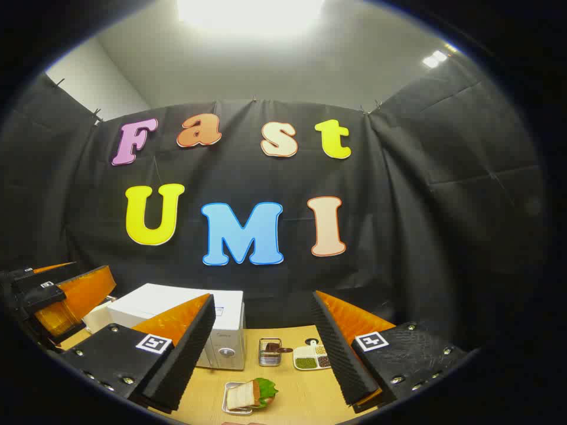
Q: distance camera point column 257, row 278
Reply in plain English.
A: Point column 257, row 278 sits 0.750 m from the camera.
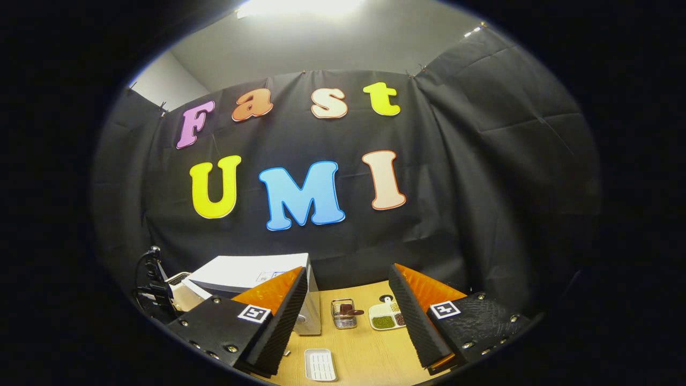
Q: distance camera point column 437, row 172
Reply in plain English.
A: Point column 437, row 172 sits 0.750 m from the camera.
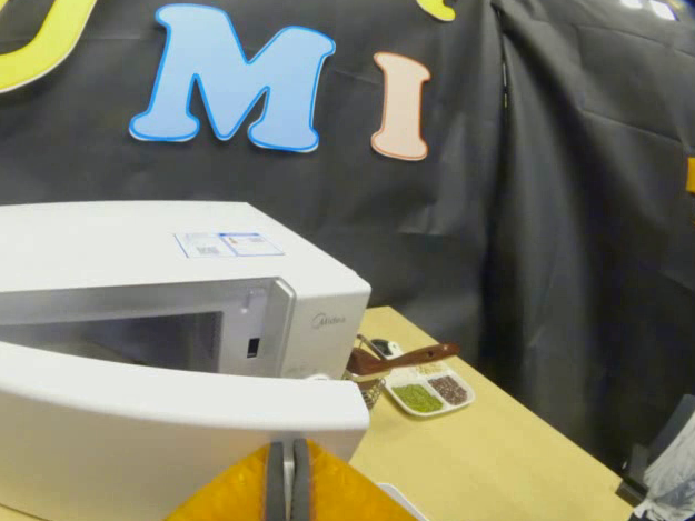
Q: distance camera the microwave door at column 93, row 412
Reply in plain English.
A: The microwave door at column 93, row 412 sits 0.099 m from the camera.
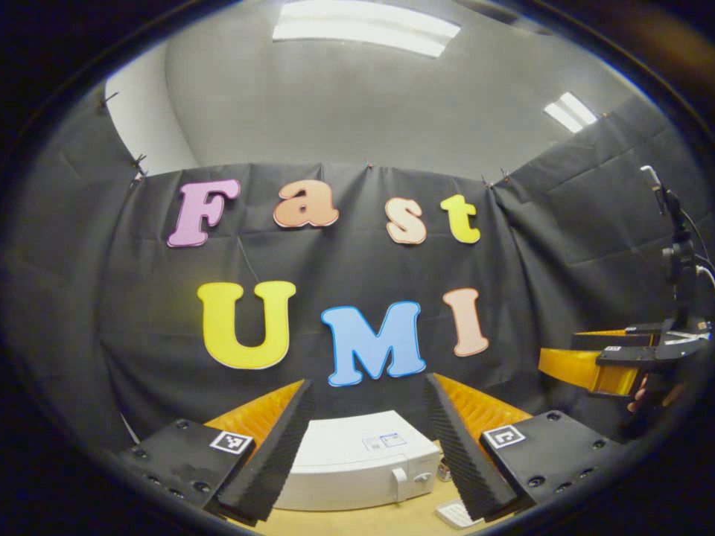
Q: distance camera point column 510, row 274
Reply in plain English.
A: Point column 510, row 274 sits 0.968 m from the camera.
